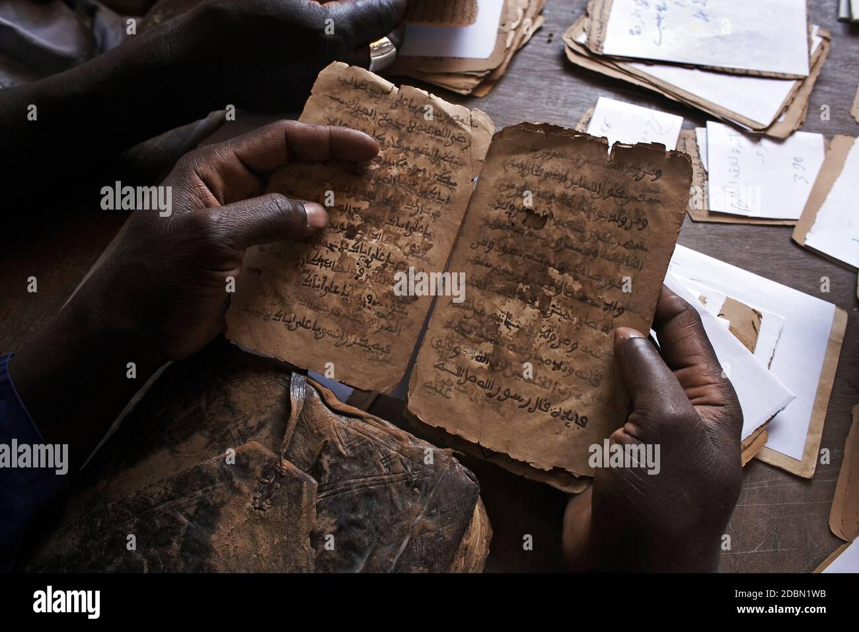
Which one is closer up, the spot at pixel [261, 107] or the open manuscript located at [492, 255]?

open manuscript located at [492, 255]

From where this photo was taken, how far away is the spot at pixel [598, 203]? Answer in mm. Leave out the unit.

348

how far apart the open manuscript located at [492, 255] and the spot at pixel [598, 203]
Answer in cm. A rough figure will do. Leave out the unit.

6

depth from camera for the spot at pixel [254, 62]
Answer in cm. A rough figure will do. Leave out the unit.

43

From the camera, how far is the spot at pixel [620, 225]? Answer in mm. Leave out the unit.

345

